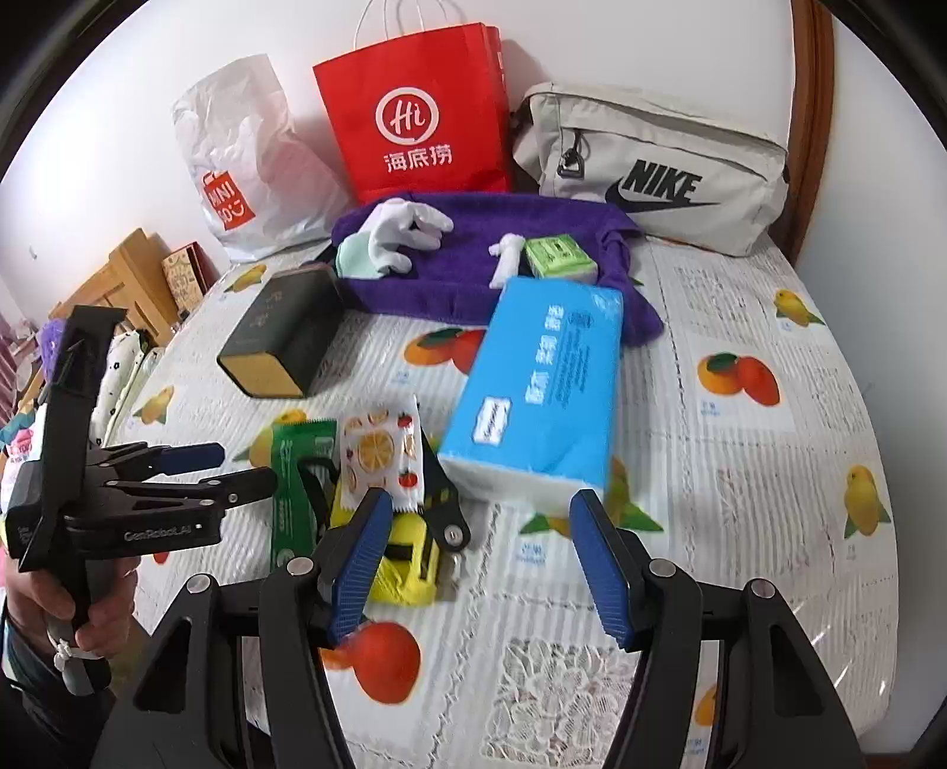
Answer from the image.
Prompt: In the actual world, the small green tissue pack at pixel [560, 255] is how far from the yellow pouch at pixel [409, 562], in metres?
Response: ~0.288 metres

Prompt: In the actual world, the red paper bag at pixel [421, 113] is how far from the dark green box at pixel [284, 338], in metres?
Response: ~0.335 metres

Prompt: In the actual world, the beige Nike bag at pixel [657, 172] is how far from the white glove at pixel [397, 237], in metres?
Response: ~0.304 metres

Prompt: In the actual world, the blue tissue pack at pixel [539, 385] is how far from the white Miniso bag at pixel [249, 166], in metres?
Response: ~0.473 metres

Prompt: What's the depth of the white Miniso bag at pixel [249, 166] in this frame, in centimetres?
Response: ~33.3 centimetres

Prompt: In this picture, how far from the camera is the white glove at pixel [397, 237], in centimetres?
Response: ~35.3 centimetres

